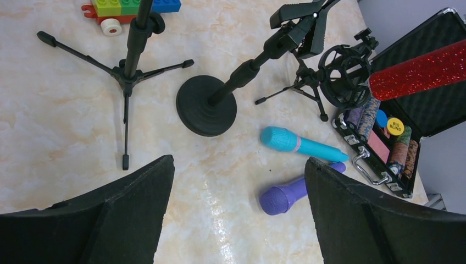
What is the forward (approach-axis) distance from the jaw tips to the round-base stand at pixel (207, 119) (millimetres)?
192 millimetres from the fingertips.
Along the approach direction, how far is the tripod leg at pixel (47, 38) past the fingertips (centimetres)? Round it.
That'd be 22 centimetres.
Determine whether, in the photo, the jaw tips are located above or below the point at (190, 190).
In the photo, the jaw tips are above the point at (190, 190).
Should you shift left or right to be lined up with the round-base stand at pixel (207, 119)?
Left.
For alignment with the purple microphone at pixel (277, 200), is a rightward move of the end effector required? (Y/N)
Y
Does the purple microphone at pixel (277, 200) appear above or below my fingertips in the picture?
In the picture, the purple microphone at pixel (277, 200) is below the fingertips.
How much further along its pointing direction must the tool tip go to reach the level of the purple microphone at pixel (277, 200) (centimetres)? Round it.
About 9 centimetres, forward only.
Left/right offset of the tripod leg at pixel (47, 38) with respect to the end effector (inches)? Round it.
Should be 10 inches to the left.
